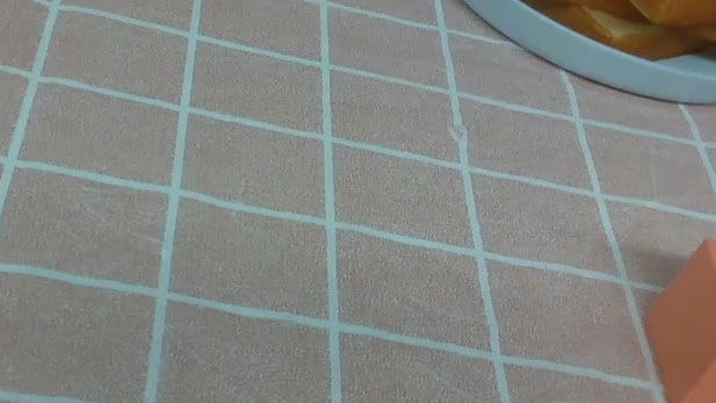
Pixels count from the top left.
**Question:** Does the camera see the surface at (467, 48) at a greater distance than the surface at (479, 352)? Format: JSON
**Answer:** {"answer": true}

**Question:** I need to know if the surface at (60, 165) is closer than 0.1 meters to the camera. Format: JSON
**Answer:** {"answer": false}

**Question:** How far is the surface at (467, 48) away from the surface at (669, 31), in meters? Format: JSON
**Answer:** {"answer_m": 0.079}

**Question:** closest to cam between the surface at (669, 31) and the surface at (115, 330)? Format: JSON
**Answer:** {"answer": "surface at (115, 330)"}

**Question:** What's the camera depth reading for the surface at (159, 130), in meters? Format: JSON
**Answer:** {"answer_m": 0.301}

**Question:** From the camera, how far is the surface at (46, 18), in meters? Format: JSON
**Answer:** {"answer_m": 0.321}

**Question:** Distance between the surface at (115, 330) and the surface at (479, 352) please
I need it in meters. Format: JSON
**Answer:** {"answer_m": 0.100}

